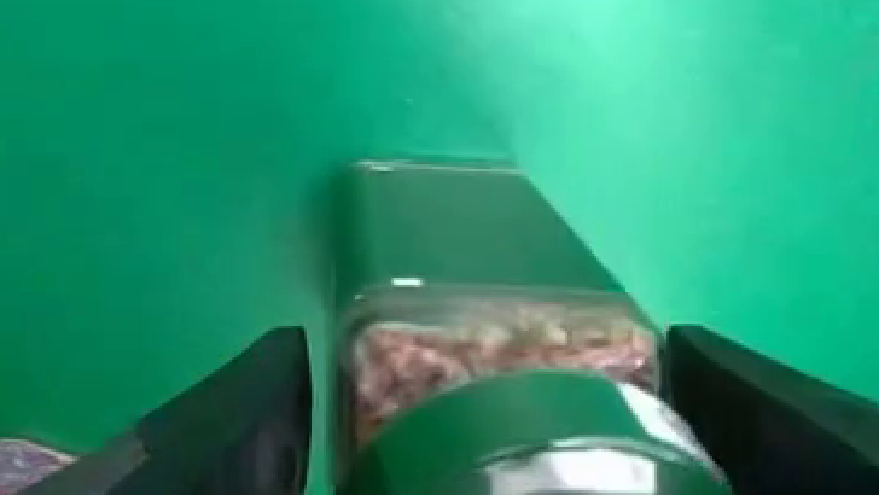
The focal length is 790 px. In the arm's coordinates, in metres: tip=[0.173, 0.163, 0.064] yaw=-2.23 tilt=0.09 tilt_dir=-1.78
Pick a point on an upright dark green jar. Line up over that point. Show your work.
Upright dark green jar: pixel (491, 307)
Where the gripper would land: (502, 363)
Offset right in the image ≈ -0.003 m
Offset up in the image ≈ 0.013 m
Image right, in the arm's axes = (cos(yaw), sin(yaw)) = (cos(-2.23), sin(-2.23)) = (-0.612, -0.790)
Image up, in the arm's axes = (-sin(yaw), cos(yaw)) = (0.790, -0.612)
Move = offset right × image right + offset up × image up = -0.003 × (-0.612, -0.790) + 0.013 × (0.790, -0.612) = (0.012, -0.006) m
Target = tip + move = (0.173, 0.163) + (0.012, -0.006) = (0.185, 0.157) m
Distance to move = √(0.012² + (-0.006)²) = 0.013 m
Lined up before the move (within 0.02 m)? 0.013 < 0.02, so yes
